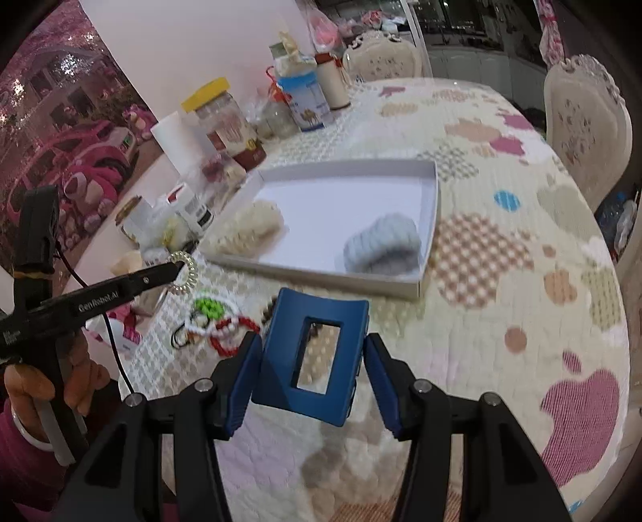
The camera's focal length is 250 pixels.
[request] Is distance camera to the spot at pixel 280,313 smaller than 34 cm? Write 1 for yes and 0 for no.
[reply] 1
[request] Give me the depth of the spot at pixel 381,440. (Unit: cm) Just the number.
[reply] 16.3
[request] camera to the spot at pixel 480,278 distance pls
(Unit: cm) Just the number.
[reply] 20.7
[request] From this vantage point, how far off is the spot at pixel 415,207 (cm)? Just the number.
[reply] 29.2
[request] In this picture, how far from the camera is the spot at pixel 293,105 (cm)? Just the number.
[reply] 52.4
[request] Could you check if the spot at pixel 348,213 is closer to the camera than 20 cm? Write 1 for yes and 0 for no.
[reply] 0
